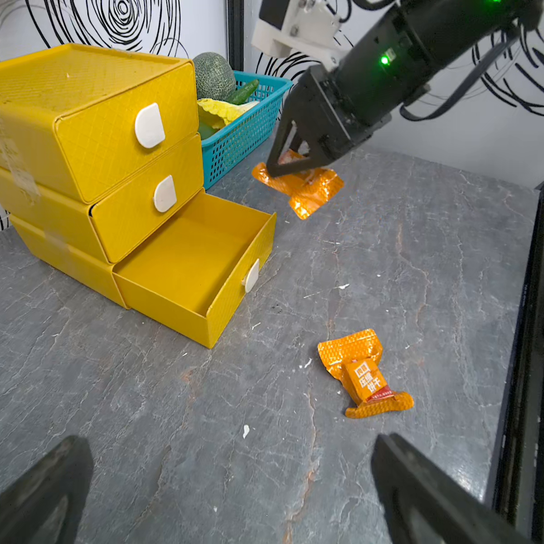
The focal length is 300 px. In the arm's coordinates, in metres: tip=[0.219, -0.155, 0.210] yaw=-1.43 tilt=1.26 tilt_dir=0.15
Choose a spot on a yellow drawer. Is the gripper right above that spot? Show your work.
Yellow drawer: pixel (50, 112)
Spot straight below the gripper: (236, 540)
Offset right in the image ~ -0.144 m
Offset up in the image ~ 0.227 m
Image right, in the arm's axes = (cos(yaw), sin(yaw)) = (cos(-1.43), sin(-1.43)) = (0.140, -0.990)
Image up, in the arm's axes = (-sin(yaw), cos(yaw)) = (0.990, 0.140)
Move = offset right * image right + offset up * image up = -0.144 * (0.140, -0.990) + 0.227 * (0.990, 0.140) = (0.205, 0.174) m
New position = tip + move = (0.219, -0.155) + (0.205, 0.174) = (0.424, 0.019) m
Distance to move = sqrt(0.205**2 + 0.174**2) = 0.269 m
Lined up (within 0.02 m)? 0.269 >= 0.02, so no
